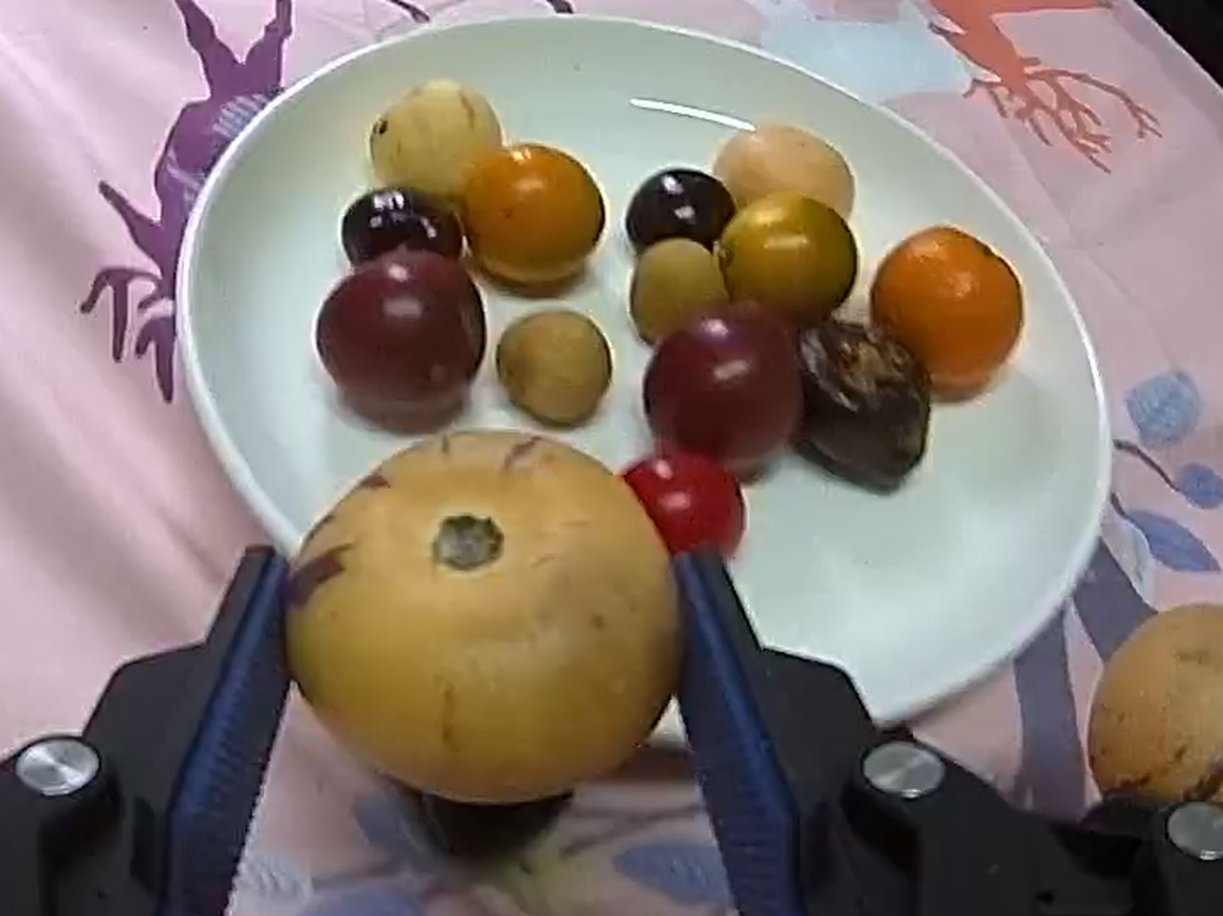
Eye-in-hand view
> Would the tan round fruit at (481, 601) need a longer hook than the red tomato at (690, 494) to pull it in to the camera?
no
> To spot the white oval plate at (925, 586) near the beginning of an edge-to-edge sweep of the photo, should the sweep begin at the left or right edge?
right
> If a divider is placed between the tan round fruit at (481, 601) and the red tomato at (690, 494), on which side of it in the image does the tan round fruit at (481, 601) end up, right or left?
left
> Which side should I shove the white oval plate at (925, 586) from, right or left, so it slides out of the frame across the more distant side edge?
right
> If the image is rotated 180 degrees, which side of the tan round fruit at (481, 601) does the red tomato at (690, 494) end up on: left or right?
left
